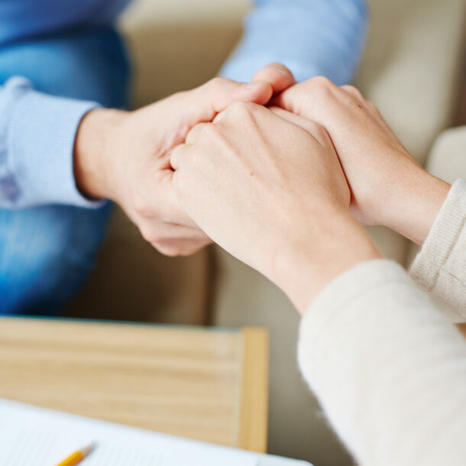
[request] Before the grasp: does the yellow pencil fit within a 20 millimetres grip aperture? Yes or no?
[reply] Yes.
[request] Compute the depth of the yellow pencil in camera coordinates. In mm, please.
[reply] 598 millimetres.
